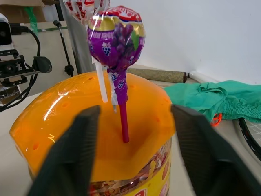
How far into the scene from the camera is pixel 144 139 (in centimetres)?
11.2

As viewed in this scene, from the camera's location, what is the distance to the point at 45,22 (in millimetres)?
1088

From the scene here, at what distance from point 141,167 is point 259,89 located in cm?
44.1

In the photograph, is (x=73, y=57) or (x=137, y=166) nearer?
(x=137, y=166)

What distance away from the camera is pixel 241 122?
37.5cm

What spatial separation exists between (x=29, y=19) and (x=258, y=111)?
1254 millimetres

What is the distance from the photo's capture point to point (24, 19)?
995 millimetres

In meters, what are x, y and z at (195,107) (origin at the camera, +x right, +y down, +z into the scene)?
(0.164, 0.024, 0.385)

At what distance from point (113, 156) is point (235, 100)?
0.410 m

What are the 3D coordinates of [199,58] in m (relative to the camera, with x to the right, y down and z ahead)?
(0.297, -0.164, 0.660)

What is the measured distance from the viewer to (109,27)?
0.251 ft

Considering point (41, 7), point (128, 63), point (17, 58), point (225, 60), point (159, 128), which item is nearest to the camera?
point (128, 63)

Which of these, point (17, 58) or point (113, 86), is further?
point (17, 58)

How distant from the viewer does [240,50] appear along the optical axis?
547mm

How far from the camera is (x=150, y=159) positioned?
0.115 meters

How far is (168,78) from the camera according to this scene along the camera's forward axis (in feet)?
2.164

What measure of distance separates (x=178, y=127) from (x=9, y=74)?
0.292m

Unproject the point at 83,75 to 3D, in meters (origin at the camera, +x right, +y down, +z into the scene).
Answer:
(-0.051, -0.025, 0.181)

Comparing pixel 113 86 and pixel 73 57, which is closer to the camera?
pixel 113 86

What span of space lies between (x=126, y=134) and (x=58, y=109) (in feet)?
0.219

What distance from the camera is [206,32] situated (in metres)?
0.607

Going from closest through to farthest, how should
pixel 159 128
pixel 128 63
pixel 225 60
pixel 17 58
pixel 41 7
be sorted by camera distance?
1. pixel 128 63
2. pixel 159 128
3. pixel 17 58
4. pixel 225 60
5. pixel 41 7

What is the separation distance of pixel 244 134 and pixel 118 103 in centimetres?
36.2
